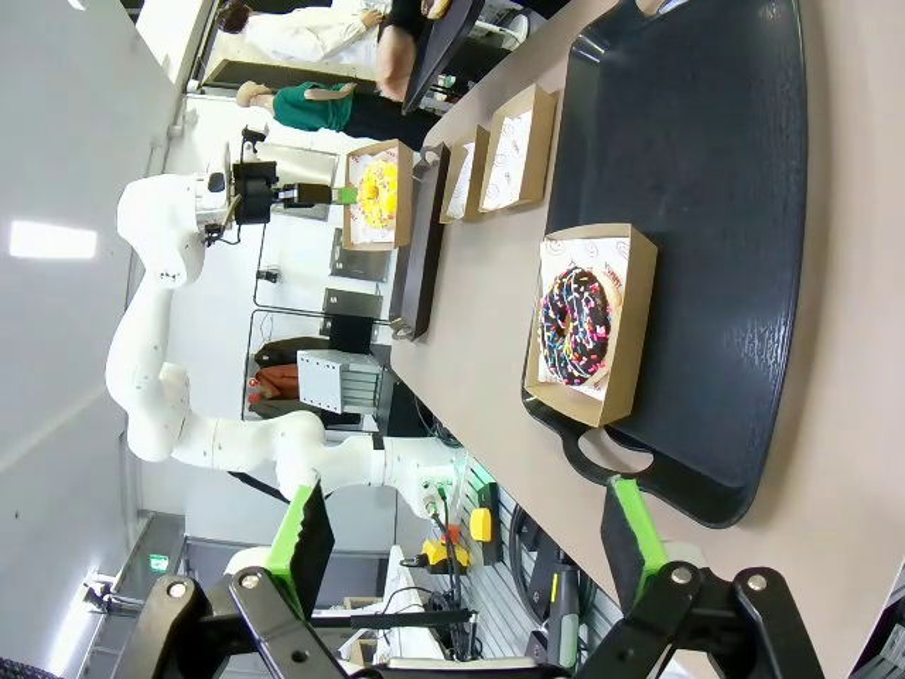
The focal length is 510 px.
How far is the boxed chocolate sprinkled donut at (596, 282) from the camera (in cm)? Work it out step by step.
True size ≈ 15.0 cm
Edges: (578, 419), (601, 225)
Apparent size = sqrt((601 - 578)^2 + (419 - 225)^2) = 195 px
Depth = focal length * true size / apparent size = 510 * 15.0 / 195 = 39.2 cm
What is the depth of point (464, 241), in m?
0.813
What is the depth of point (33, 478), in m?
2.227
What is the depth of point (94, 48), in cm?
226.6
